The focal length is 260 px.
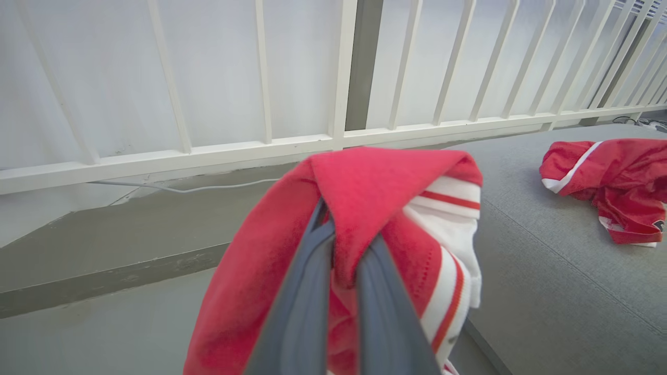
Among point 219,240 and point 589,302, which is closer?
point 589,302

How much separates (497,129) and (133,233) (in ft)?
4.402

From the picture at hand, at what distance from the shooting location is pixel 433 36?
0.935 m

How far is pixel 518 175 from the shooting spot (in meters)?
0.464

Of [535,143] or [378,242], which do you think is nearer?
[378,242]

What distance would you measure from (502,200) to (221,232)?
2.053ft

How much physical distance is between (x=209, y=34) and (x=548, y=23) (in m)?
1.218

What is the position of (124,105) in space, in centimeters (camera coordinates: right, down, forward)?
(-59.2, -21.0, 70.6)

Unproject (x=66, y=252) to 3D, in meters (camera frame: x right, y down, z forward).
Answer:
(-0.613, 0.171, 0.555)

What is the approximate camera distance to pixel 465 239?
4.23 inches

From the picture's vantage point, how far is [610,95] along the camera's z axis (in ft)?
4.703

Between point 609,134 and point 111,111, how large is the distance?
1372 mm

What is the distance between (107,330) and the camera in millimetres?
497

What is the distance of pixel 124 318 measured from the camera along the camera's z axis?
522mm

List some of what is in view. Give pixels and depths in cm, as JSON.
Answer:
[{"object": "white railing", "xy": [344, 67], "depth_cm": 64.6}]

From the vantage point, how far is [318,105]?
37.43 inches

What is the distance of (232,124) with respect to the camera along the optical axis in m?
0.861
